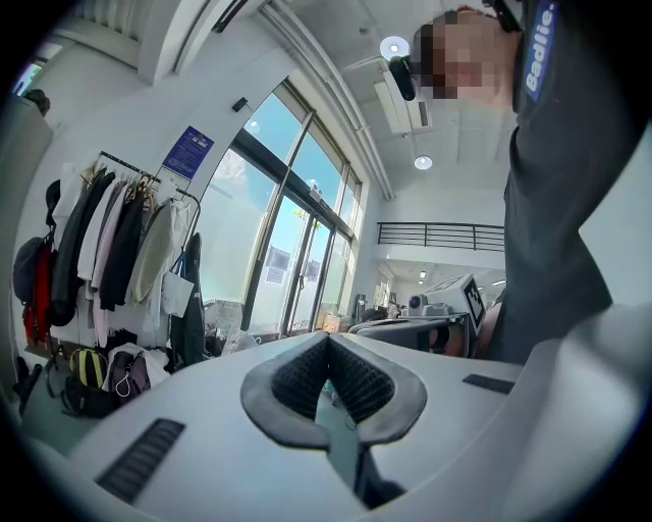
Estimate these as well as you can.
Q: How far from the camera would you say the point at column 216, row 314 is?
A: 165 centimeters
Q: Of the point at column 326, row 320 and the point at column 282, row 122, which one is farther from the camera?
A: the point at column 326, row 320
Q: Estimate the camera's range to the point at column 388, row 132.
A: 343 centimeters
Q: Give me the range from the camera to the point at column 344, row 160.
A: 387 centimeters
Q: Which is nearest the camera out of the point at column 382, row 235 and the point at column 323, row 241?
A: the point at column 323, row 241
